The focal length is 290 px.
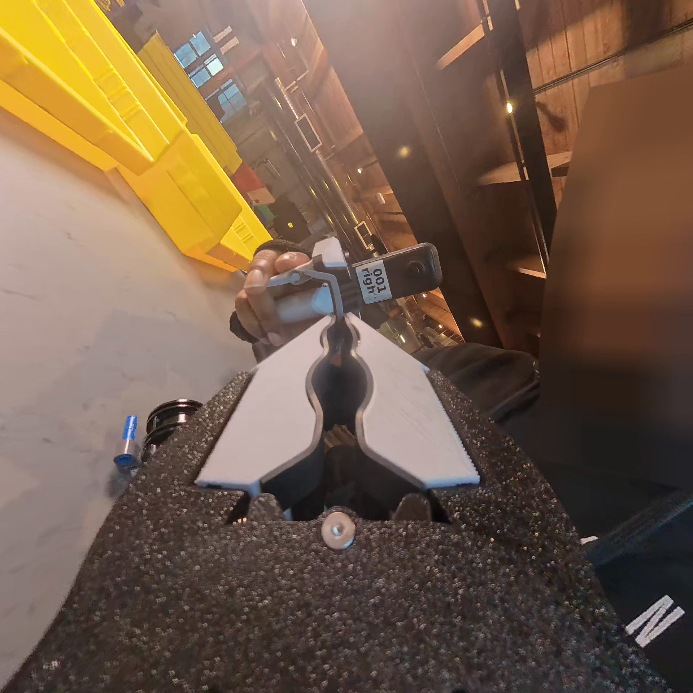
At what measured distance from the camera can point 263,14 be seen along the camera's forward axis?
4.123 m

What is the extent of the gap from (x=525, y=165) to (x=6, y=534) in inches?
141.60

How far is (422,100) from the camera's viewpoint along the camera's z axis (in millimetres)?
3234

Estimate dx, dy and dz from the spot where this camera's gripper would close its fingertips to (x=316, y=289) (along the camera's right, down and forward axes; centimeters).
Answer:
(-2.3, -2.9, 7.0)

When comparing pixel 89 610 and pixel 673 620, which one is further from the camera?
pixel 673 620

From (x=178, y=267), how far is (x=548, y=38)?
3.387m

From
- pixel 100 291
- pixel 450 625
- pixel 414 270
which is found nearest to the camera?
pixel 450 625

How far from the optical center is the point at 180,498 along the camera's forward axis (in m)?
0.060

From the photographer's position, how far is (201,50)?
3844 millimetres

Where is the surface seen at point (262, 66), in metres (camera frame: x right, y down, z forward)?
(-1.259, -4.222, 4.380)

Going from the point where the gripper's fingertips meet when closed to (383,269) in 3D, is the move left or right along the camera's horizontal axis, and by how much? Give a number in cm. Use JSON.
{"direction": "right", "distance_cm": 3.7}

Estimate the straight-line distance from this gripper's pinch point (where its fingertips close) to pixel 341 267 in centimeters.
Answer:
3.5

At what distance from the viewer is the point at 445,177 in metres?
3.620

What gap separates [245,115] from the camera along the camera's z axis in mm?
4508

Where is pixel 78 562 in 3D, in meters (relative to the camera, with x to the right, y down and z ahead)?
(-0.091, 0.074, 0.099)

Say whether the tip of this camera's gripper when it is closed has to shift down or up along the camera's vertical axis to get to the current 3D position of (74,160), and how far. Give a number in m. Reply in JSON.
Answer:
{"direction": "up", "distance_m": 0.168}

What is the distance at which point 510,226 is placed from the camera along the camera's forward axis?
375.3 cm

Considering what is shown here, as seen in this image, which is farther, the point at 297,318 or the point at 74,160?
the point at 74,160

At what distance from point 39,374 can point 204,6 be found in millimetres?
5749

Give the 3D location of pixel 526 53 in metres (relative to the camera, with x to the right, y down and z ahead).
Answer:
(1.479, -2.405, 2.391)

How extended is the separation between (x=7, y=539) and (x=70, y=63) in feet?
1.571

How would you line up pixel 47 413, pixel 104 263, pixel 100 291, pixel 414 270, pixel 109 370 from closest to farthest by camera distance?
pixel 47 413 < pixel 109 370 < pixel 100 291 < pixel 104 263 < pixel 414 270

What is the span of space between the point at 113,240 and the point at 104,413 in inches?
7.35

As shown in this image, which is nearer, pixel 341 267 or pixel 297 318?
pixel 341 267

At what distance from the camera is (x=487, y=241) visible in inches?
159.46

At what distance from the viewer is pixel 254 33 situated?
4.079 meters

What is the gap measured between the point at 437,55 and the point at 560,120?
1.354 meters
